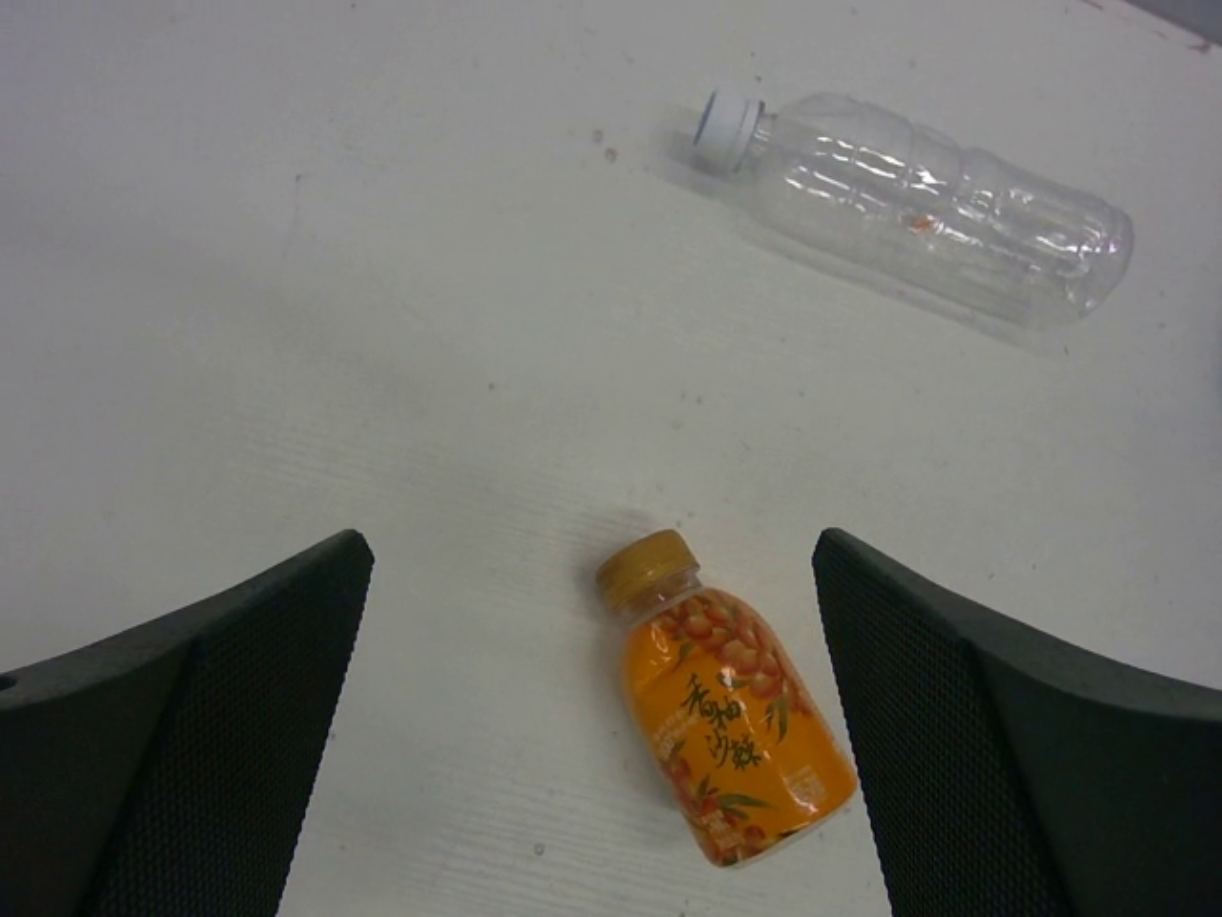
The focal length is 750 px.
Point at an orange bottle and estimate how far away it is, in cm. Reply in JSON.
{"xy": [749, 755], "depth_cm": 24.9}
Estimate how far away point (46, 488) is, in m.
0.275
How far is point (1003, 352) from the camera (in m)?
0.391
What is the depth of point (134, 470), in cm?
28.3
